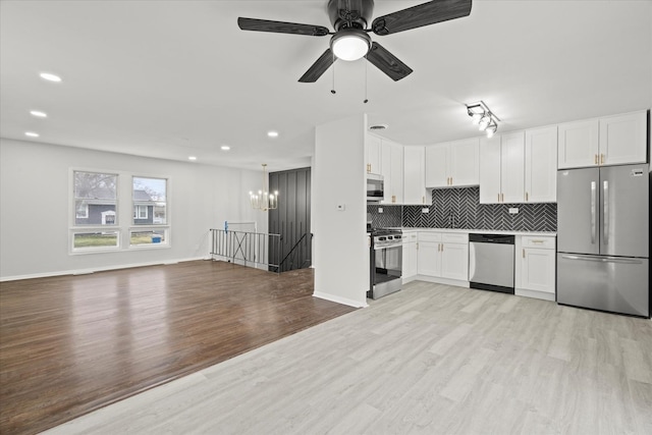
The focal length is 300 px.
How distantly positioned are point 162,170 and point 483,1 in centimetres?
767

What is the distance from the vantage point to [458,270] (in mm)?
5254

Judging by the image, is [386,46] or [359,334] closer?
[386,46]

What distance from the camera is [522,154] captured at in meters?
4.79

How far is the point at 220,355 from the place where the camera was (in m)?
2.77

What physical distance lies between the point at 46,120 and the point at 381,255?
5.35 m

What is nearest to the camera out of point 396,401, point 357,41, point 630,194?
point 357,41

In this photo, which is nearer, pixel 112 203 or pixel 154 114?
pixel 154 114

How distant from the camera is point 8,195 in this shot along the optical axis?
18.5 ft

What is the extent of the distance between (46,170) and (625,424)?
8.80 meters

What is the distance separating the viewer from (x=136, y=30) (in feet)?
7.34

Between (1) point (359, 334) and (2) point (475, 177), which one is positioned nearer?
(1) point (359, 334)

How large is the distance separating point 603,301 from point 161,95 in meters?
6.07

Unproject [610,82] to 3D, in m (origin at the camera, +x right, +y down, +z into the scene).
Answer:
(2.82, -1.34, 3.02)

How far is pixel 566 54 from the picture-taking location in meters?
2.50

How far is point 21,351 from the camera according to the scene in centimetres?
282

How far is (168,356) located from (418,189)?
479cm

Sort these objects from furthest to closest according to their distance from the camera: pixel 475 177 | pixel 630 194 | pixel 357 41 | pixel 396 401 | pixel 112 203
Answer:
1. pixel 112 203
2. pixel 475 177
3. pixel 630 194
4. pixel 396 401
5. pixel 357 41

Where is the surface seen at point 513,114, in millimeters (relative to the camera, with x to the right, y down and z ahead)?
(2488, -1362, 4027)

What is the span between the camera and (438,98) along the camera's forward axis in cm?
348

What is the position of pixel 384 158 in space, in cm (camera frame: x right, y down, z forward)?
(100, -101, 519)

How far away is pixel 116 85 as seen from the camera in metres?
3.21

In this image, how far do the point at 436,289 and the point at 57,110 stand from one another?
20.0ft
